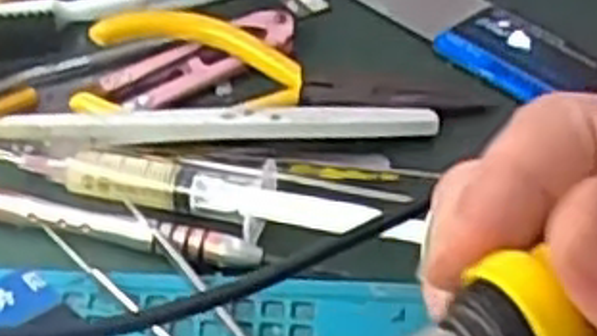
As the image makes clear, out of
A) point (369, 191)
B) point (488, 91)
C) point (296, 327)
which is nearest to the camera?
point (296, 327)

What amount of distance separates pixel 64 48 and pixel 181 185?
0.10 meters

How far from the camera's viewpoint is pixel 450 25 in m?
0.39

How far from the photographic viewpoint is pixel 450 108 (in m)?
0.35

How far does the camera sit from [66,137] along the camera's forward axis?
0.33 meters

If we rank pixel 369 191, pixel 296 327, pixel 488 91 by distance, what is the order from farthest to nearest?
pixel 488 91 → pixel 369 191 → pixel 296 327

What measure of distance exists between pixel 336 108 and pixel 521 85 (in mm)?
64

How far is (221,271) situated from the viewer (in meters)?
0.31

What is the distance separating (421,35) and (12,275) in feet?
0.56

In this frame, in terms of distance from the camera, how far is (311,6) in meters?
0.41

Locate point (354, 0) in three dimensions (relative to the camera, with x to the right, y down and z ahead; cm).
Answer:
(2.0, -6.1, 40.9)

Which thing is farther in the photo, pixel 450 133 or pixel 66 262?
pixel 450 133

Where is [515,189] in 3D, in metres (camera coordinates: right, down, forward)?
(0.037, 0.004, 0.197)

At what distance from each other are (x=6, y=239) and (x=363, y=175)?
0.355 feet

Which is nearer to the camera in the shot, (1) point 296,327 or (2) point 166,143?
(1) point 296,327

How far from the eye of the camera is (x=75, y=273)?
0.30 meters

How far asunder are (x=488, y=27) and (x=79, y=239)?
16.3 centimetres

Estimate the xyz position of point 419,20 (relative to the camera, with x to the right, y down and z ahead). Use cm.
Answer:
(4.2, -5.2, 40.1)

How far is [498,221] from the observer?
194mm

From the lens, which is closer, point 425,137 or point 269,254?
point 269,254

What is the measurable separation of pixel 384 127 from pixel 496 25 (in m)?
0.07

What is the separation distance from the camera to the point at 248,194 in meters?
0.32

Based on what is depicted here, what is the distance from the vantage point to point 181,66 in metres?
0.37
